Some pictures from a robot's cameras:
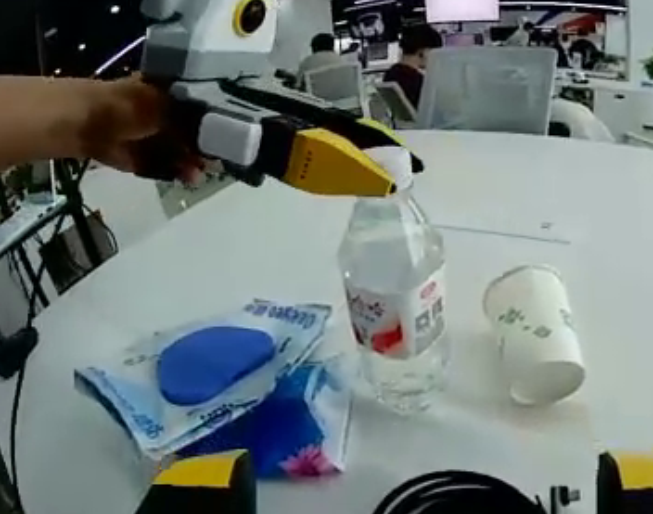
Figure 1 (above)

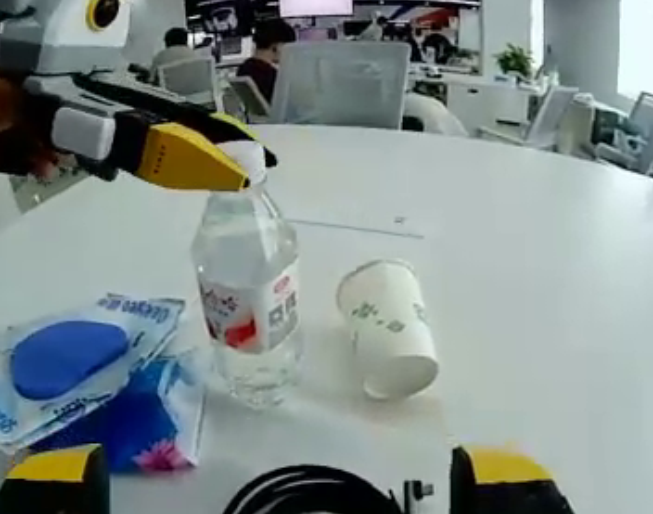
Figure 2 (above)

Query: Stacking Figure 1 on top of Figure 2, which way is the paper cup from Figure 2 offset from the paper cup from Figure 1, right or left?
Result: Left.
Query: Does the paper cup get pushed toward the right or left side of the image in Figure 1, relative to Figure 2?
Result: Right.
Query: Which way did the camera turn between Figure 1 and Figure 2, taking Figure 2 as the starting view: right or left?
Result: Left.
